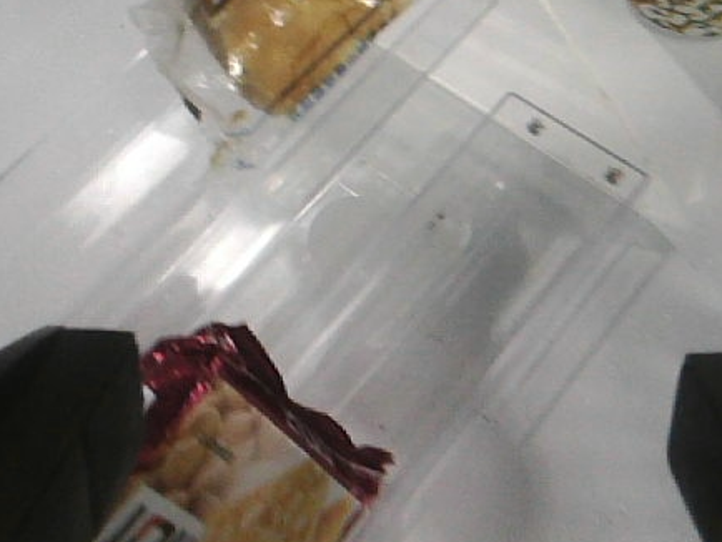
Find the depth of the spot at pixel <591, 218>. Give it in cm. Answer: 38.5 cm
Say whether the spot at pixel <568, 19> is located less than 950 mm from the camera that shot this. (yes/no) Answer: yes
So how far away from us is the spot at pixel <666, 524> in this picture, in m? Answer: 0.328 m
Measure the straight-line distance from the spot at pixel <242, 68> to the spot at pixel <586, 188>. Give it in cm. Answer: 18.9 cm
